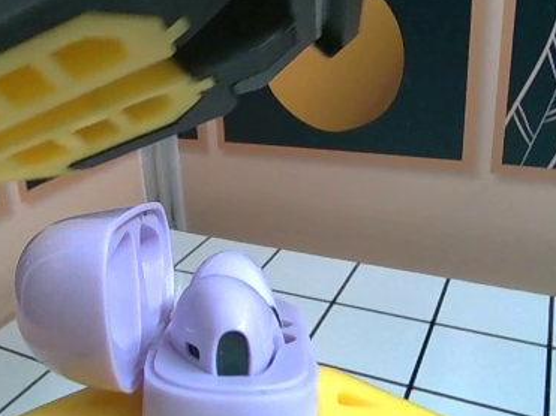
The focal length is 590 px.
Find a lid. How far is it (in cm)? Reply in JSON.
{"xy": [96, 273], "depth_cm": 7.2}
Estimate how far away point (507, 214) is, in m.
0.66
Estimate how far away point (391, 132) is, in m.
0.70
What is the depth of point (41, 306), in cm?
7.3
